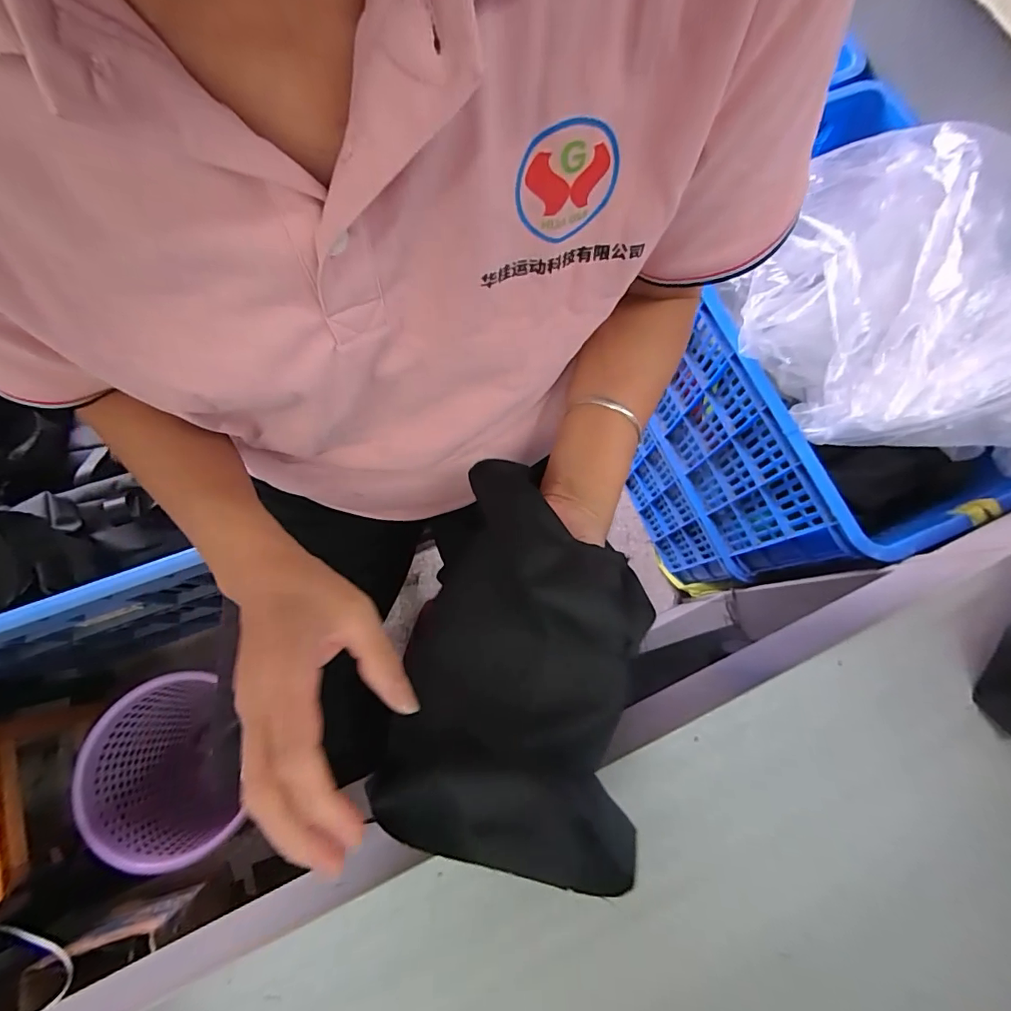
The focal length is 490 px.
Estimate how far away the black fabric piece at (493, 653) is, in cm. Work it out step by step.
Opposite edges: (514, 464), (514, 875)
Physical size ≈ 24.7 cm
Apparent size = 875 - 464 = 411 px
Depth = focal length · physical size / apparent size = 490 · 24.7 / 411 = 29.4 cm
